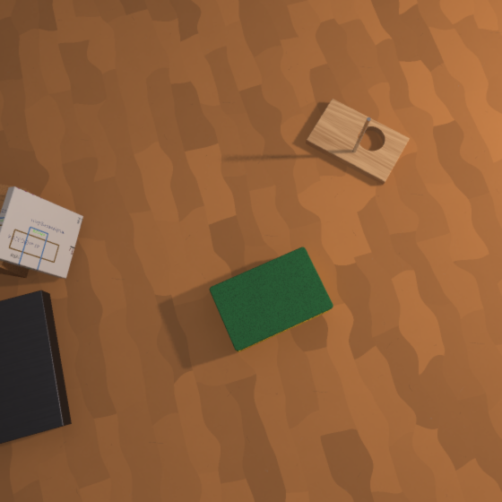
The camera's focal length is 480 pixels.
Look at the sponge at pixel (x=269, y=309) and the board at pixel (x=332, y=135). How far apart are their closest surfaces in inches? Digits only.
4.6
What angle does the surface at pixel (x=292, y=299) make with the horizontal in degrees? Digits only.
0
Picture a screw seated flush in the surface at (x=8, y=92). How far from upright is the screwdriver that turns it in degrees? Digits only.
0
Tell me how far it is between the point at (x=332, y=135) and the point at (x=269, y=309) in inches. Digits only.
8.4
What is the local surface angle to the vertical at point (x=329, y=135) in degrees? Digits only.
90
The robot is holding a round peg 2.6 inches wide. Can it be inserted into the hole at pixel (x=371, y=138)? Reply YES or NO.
NO
